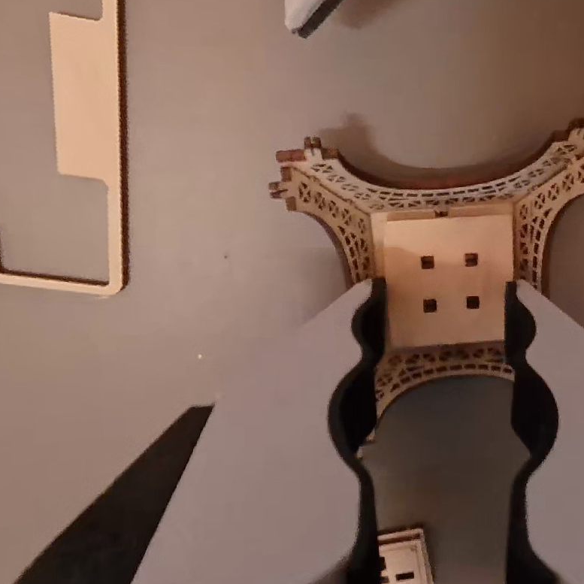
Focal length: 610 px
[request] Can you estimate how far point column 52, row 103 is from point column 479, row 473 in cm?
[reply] 14.5 cm
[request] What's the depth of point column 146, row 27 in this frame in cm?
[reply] 15.2 cm
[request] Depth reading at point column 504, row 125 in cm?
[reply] 14.6 cm
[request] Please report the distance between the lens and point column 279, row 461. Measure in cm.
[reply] 8.6 cm
